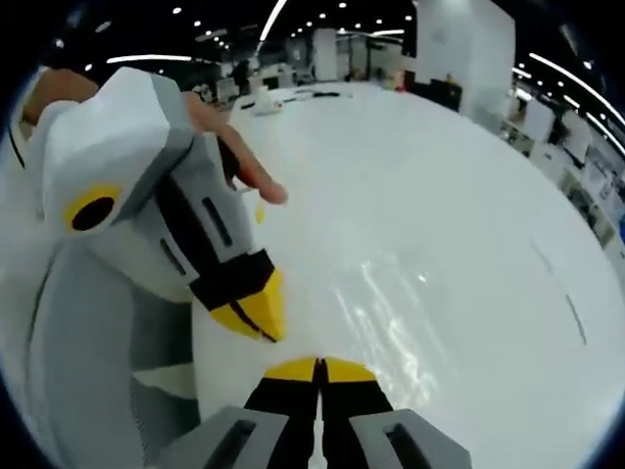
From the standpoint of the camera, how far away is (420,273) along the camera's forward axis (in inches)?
9.33

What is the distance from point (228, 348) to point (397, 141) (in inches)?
22.71

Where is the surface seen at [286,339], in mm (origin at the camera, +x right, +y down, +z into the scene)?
(-26, 103, 194)

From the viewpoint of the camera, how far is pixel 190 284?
12.2 centimetres

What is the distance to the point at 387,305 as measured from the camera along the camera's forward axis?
0.700 ft

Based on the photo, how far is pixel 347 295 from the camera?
0.225 m

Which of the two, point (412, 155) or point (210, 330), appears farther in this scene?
point (412, 155)

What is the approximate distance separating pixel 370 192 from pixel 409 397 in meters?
0.302

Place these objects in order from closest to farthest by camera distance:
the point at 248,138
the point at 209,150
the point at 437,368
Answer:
1. the point at 209,150
2. the point at 437,368
3. the point at 248,138

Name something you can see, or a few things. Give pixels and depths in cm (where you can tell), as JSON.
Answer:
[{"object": "clear bag", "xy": [393, 313]}, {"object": "white table", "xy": [448, 184], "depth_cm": 36.8}]

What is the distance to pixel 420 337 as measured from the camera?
18.4cm

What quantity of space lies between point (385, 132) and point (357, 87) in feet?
3.311

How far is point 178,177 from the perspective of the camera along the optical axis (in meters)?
0.091

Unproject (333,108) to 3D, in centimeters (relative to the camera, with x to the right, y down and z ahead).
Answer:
(8.0, -50.7, 76.1)

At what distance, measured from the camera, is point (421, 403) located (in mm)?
136

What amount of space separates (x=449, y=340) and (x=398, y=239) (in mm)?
148

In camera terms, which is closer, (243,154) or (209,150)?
(209,150)

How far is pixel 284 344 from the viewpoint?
191 mm
